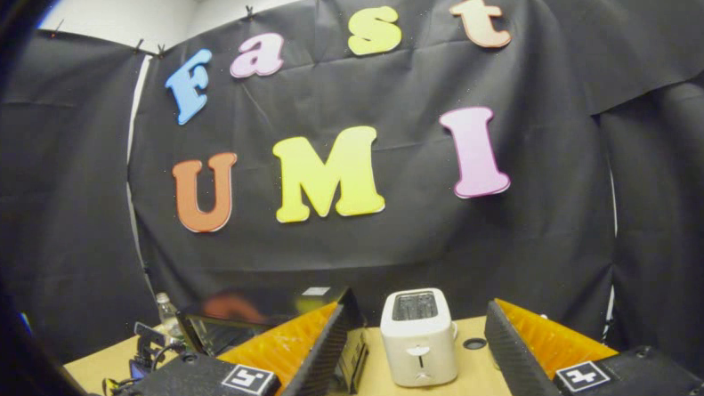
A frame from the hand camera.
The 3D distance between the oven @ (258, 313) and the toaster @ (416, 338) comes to 29.2 cm.
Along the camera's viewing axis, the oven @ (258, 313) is 48.1 cm out.
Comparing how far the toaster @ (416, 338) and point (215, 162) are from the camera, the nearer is the toaster @ (416, 338).
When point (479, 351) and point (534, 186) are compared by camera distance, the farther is point (534, 186).
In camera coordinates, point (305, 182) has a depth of 89.9 cm.
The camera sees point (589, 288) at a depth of 62.6 cm.
